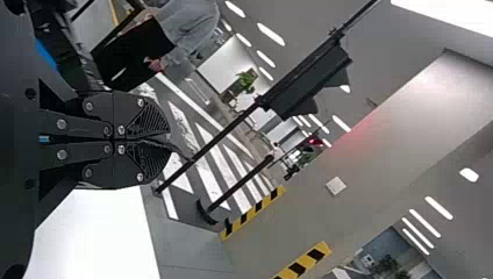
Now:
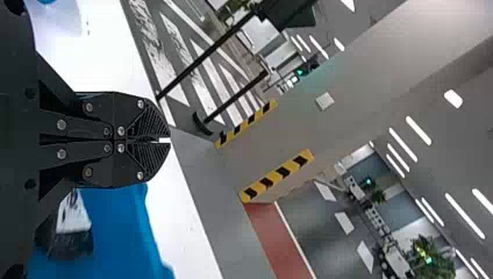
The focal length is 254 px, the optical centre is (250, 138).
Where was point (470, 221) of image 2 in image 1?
out of view
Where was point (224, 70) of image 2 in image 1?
[229, 150]
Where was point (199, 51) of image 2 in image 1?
[204, 134]
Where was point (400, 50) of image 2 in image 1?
[406, 133]
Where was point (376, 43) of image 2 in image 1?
[380, 126]
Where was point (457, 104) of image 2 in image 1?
[473, 178]
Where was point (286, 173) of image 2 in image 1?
[301, 271]
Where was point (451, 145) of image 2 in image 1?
[477, 222]
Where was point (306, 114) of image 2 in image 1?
[317, 201]
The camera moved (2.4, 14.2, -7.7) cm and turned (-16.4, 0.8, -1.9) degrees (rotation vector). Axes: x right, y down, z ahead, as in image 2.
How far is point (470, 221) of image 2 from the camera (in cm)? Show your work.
In image 1: out of view, so can't triangulate
Depth by eye: about 665.7 cm
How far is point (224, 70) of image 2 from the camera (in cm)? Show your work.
In image 1: (229, 150)
Lens distortion: small
Corrected for the turn = (229, 150) rotated by (16.4, -0.8, 1.9) degrees = (226, 75)
Shift in y = 75 - 70 = 5 px, too small to triangulate
Depth by eye: about 574.8 cm
